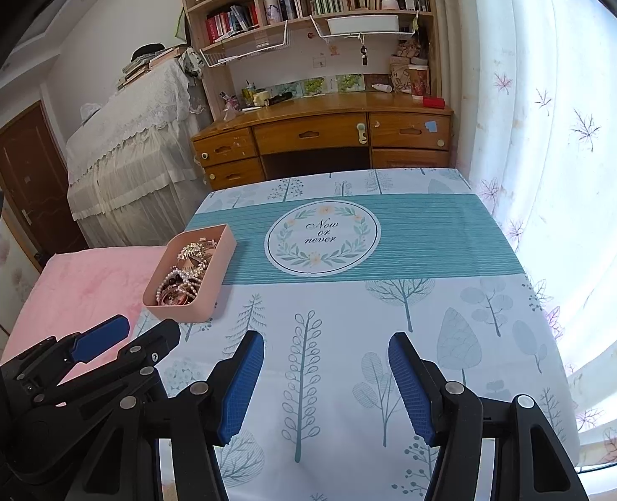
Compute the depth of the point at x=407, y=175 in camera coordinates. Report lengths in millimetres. 574 mm.
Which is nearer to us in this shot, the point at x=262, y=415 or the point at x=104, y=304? The point at x=262, y=415.
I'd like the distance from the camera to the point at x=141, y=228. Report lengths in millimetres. 1474 mm.
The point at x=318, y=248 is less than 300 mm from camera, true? No.
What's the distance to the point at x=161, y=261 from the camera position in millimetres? 429 mm.
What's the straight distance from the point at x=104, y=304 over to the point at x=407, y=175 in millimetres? 999 mm.
